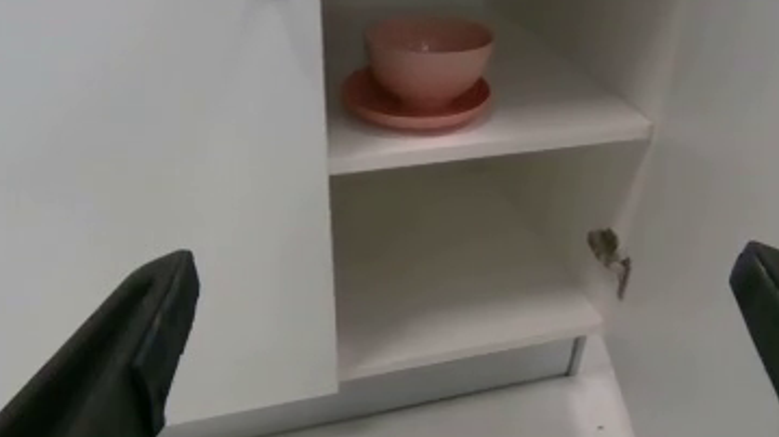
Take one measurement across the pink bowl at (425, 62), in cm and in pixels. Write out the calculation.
True span ≈ 11.7 cm
Endpoints: (371, 62), (485, 62)
Span in pixels = 485 - 371 = 114 px
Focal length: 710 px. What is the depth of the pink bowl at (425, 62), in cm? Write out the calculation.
Distance from the camera = focal length * true span / span in pixels = 710 * 11.7 / 114 = 72.9 cm
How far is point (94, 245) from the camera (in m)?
0.63
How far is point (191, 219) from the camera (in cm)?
64.0
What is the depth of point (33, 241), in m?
0.61
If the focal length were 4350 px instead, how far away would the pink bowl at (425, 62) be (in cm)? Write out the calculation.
Distance from the camera = focal length * true span / span in pixels = 4350 * 11.7 / 114 = 446.4 cm
